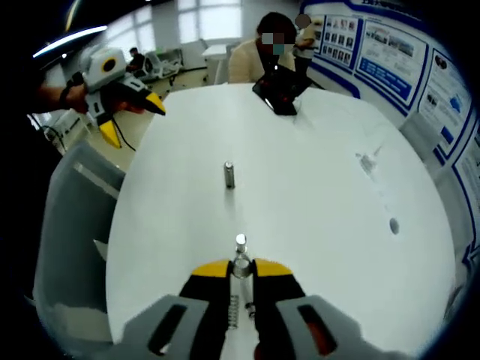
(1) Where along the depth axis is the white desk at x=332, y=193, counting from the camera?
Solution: 0.272 m
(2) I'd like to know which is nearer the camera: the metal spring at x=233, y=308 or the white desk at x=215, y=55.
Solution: the metal spring
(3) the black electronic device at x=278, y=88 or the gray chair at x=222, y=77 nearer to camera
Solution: the black electronic device
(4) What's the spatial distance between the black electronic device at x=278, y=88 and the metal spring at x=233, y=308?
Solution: 0.564 m
